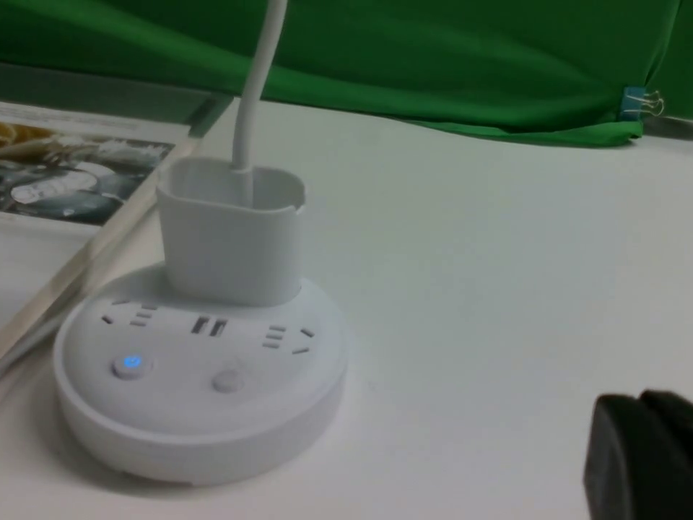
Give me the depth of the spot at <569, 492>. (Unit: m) 0.287
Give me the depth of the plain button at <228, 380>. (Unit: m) 0.289
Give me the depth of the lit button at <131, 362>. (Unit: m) 0.292
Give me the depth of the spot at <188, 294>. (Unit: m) 0.339
